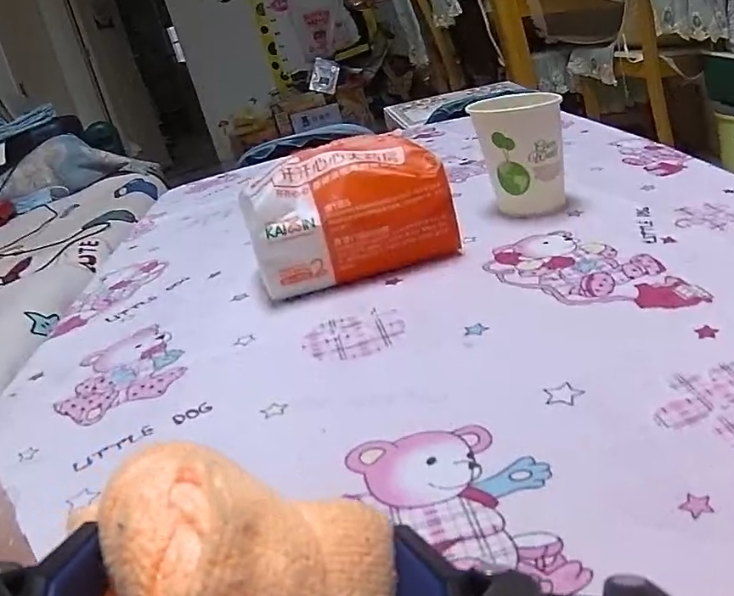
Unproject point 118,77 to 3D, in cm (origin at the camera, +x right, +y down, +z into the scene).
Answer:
(-158.0, -152.5, 384.8)

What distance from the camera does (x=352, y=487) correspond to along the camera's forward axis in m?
0.198

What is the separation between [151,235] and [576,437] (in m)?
0.500

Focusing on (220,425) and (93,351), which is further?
(93,351)

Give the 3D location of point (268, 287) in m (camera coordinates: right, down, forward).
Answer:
(-0.054, -0.006, 0.351)

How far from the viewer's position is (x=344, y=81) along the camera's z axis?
3711 mm

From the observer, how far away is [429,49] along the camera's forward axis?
7.750ft

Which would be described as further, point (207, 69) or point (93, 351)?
point (207, 69)

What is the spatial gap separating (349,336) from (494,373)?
0.082 m

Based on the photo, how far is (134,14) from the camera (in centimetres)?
398.3

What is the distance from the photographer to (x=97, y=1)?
145.22 inches

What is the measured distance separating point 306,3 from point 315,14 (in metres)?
0.090

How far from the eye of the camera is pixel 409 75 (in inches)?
149.98

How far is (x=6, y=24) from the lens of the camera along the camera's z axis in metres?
2.890

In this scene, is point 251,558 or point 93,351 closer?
point 251,558

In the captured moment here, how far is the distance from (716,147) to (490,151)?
1.787 m

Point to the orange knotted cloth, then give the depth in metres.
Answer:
[244,584], 0.102 metres

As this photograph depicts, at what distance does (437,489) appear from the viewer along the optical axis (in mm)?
190
